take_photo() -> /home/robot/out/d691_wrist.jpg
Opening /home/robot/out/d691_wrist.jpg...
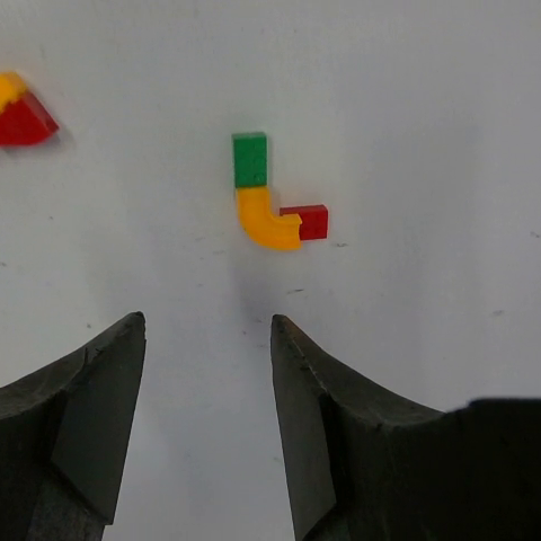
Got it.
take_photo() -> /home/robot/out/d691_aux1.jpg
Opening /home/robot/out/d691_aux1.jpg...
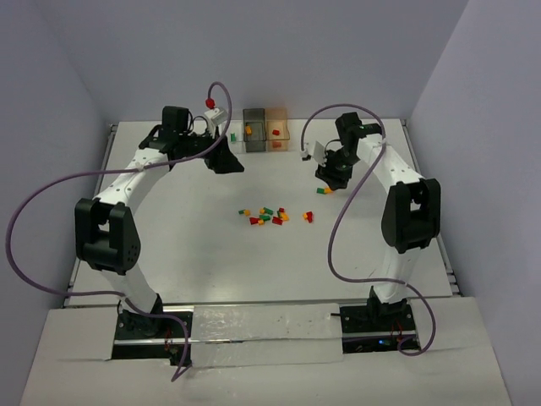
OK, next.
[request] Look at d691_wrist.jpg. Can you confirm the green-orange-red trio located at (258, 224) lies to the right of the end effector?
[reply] yes
